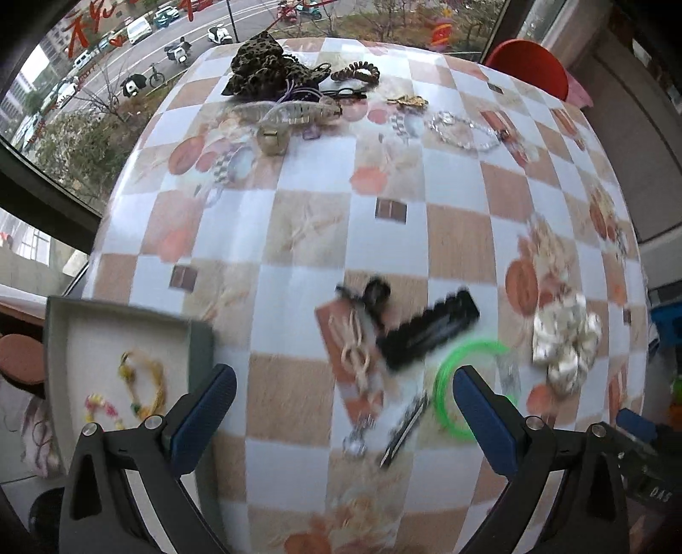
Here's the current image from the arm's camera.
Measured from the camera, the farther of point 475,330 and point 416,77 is point 416,77.
